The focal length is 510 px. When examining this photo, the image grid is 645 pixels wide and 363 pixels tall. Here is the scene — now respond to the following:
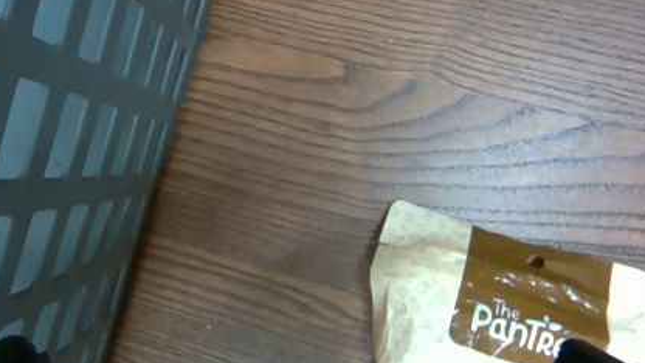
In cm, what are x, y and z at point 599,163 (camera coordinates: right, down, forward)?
(14.2, -0.9, 27.1)

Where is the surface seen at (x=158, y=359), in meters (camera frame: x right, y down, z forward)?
(-0.096, 0.104, 0.287)

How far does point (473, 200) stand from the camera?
0.275 m

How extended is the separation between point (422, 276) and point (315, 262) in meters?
0.060

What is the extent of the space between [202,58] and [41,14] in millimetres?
166

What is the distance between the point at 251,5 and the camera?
0.284 metres

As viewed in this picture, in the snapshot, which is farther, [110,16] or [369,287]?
[369,287]

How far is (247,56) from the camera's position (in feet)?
0.932

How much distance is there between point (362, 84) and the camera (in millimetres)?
280

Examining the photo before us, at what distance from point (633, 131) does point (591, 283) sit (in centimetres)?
8.2

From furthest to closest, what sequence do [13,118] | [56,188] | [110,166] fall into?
[110,166]
[56,188]
[13,118]

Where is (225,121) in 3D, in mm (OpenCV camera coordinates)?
(-56, -34, 285)

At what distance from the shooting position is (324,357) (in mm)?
280

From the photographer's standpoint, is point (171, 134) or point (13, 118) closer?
point (13, 118)

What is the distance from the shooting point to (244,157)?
0.284 m

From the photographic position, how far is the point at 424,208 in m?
0.276

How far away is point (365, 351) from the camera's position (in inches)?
10.97

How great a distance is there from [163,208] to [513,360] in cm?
19.9

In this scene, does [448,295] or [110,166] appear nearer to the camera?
[110,166]

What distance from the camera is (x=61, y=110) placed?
148 millimetres

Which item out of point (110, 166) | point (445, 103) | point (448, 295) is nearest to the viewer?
point (110, 166)

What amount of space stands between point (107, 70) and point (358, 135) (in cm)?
14.4
